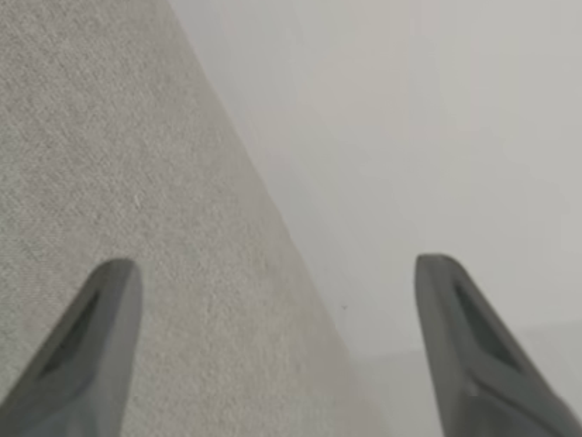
1. Which one is more in the foreground, the spot at column 103, row 186 or the spot at column 248, row 382?
The spot at column 103, row 186.
2. Find the depth of the spot at column 51, row 64. [centimetres] Round it. Spell it out.
Twenty-three centimetres.
3. Find the depth of the spot at column 17, row 258. [centimetres] Round it. Spell it out.
Twenty centimetres.
4. Give me the range from the camera to the spot at column 24, row 403. [centimetres] Round it. Spell it out.
Seven centimetres.
5. depth from camera for the spot at column 314, row 343
[centimetres] Round it. Spell it out.
Forty-one centimetres.
